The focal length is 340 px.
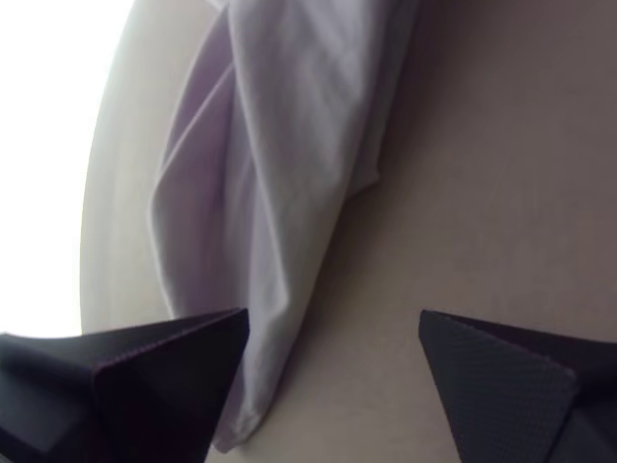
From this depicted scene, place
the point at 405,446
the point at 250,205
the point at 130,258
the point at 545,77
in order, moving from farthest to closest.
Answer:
the point at 130,258 > the point at 250,205 > the point at 405,446 > the point at 545,77

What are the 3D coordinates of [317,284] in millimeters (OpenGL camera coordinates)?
(5, -29, -187)

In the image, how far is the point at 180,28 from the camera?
0.307 meters

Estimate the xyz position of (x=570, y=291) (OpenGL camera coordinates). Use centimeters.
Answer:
(11.5, -2.7, -11.7)

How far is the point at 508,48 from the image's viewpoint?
0.445 feet

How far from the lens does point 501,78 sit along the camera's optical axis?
0.138m

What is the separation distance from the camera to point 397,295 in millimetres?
162

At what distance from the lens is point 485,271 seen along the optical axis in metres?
0.140

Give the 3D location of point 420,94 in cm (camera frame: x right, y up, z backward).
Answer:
(5.8, 7.3, -16.2)

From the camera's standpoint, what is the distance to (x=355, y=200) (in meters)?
0.178

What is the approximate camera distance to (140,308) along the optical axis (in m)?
0.290

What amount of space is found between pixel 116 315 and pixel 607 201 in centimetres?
41.6

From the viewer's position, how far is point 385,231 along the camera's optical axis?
6.61 inches

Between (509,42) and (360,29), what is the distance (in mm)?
80

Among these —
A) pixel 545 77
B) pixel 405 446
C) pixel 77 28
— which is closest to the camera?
pixel 545 77

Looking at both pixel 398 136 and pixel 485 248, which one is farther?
pixel 398 136

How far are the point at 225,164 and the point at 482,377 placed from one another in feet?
0.611

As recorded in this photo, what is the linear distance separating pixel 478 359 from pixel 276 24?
18.0 centimetres

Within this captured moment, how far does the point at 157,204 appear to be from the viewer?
0.648ft

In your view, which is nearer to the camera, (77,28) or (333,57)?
(333,57)

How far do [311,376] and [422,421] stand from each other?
0.224 feet

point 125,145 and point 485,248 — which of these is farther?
point 125,145

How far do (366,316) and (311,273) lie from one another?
1.42 inches
